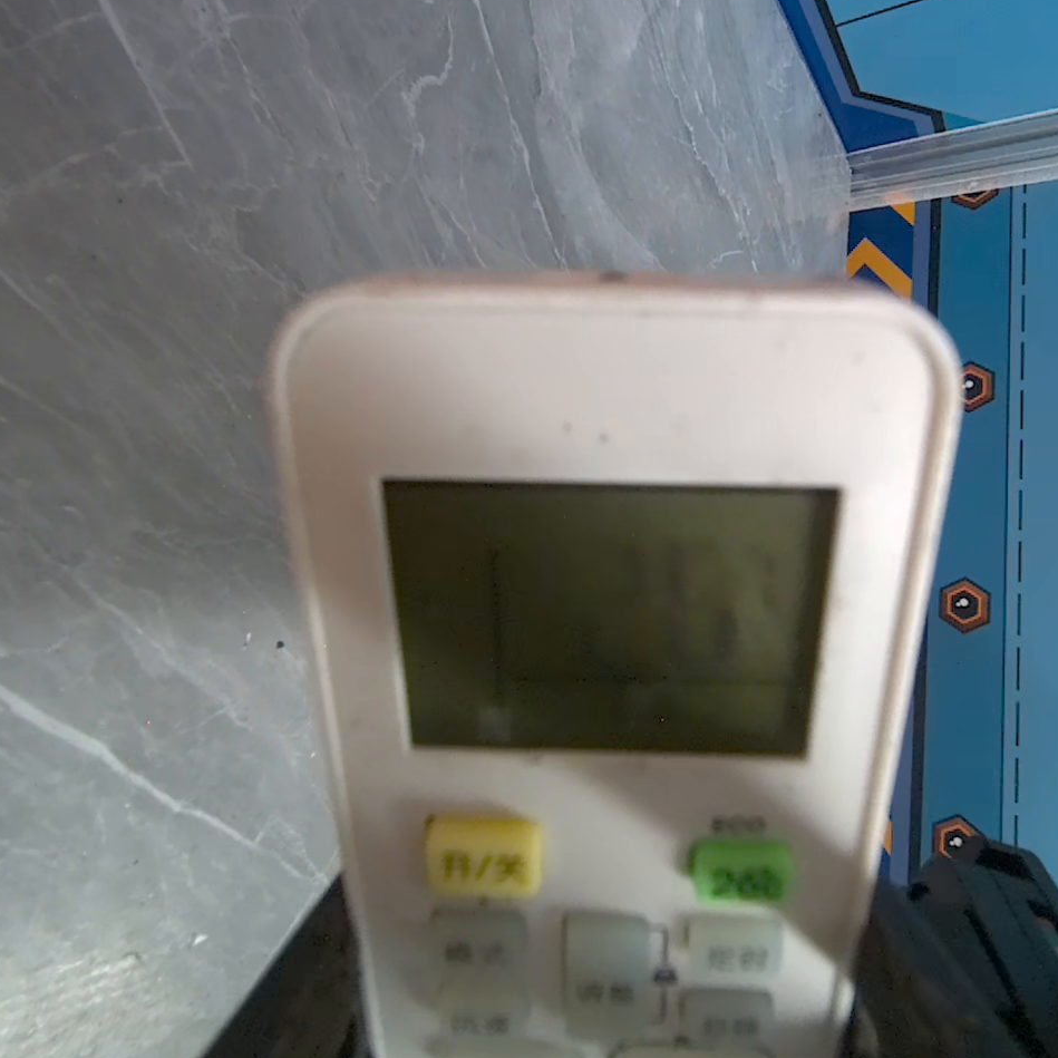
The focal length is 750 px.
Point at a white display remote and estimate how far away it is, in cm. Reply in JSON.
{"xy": [617, 485], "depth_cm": 6.2}
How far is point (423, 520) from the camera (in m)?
0.064
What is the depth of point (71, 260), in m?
0.164
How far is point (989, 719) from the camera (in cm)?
67.2
